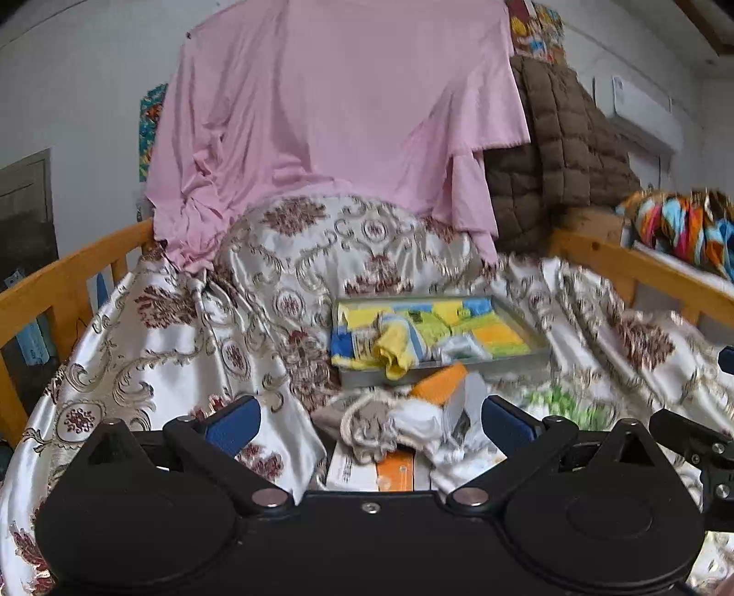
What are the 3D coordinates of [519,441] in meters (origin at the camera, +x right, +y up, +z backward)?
(0.049, -0.042, -0.102)

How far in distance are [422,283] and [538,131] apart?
57.2cm

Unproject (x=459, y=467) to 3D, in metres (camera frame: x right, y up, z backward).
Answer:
(0.084, -0.145, -0.299)

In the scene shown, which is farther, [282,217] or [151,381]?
[282,217]

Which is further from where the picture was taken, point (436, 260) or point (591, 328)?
point (436, 260)

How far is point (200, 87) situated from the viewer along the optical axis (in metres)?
0.87

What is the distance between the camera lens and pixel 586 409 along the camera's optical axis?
0.36m

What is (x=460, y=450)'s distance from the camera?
304 mm

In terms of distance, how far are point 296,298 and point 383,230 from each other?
0.28 m

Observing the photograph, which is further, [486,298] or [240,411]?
[486,298]

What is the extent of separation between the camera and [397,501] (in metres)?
0.06

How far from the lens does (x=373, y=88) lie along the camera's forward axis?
100.8 cm

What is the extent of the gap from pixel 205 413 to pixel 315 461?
0.410 ft

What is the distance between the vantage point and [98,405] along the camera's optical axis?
0.883ft

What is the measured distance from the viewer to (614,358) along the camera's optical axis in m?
0.46

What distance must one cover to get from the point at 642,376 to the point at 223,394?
578mm

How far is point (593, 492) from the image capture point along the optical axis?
2.06 inches
